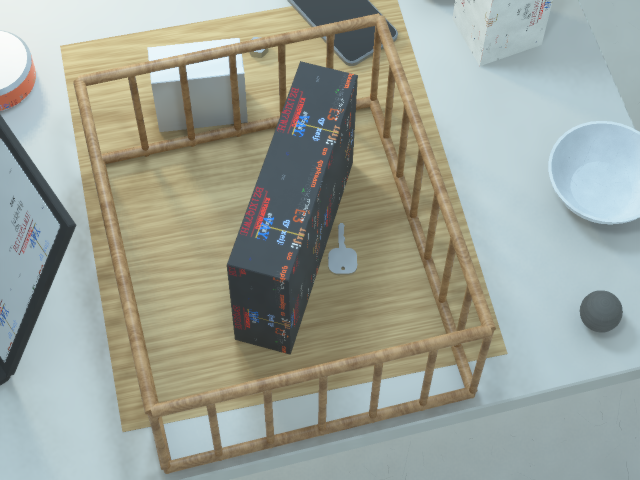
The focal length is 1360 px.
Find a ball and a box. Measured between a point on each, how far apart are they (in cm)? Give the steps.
Ball: pixel (601, 311), depth ~ 126.3 cm
Box: pixel (293, 208), depth ~ 117.6 cm
Gap across the image ~ 29.9 cm
Depth gap = 126.3 - 117.6 = 8.7 cm
Total distance = sqrt(gap across the image**2 + depth gap**2) = sqrt(29.9**2 + 8.7**2) = 31.1 cm
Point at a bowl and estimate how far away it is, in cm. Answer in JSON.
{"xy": [598, 171], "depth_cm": 137.5}
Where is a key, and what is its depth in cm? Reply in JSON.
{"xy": [342, 257], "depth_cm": 132.5}
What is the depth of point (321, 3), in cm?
146.7
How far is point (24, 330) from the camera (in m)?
1.21
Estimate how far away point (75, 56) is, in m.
1.44
